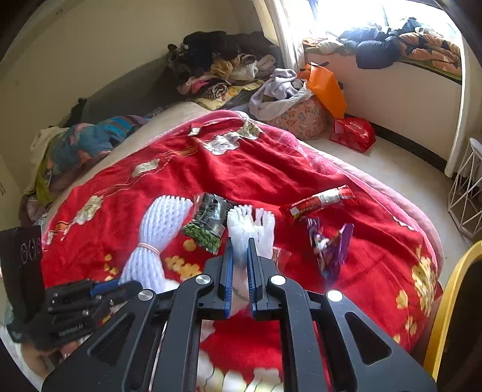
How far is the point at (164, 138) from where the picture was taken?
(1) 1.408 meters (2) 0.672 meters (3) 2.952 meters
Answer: 2
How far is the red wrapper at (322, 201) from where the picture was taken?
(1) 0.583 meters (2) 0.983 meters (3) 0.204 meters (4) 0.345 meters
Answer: 3
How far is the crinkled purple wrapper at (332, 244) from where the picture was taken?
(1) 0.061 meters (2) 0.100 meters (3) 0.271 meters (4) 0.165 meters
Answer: 4
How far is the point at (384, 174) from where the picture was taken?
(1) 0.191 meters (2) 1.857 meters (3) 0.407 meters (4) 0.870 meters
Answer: 4
